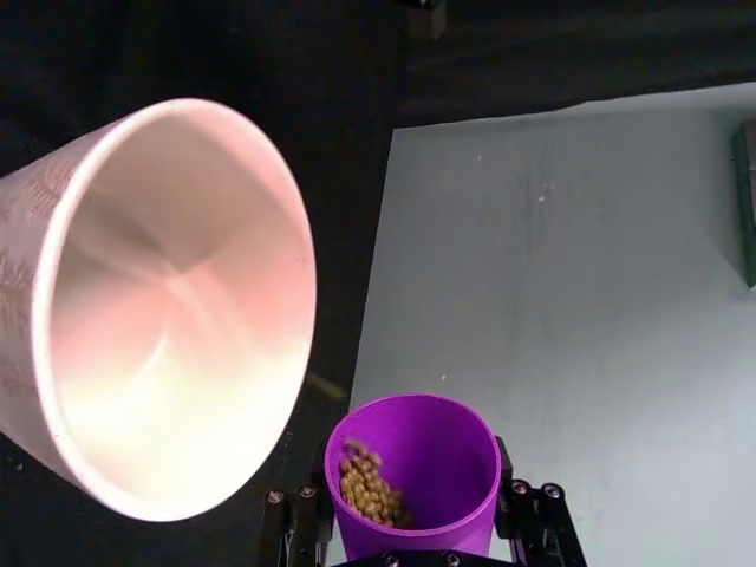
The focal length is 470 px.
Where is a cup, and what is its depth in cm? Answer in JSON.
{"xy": [158, 259], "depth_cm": 20.5}
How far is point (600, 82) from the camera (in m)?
0.715
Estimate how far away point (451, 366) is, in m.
0.732
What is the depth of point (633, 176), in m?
0.725
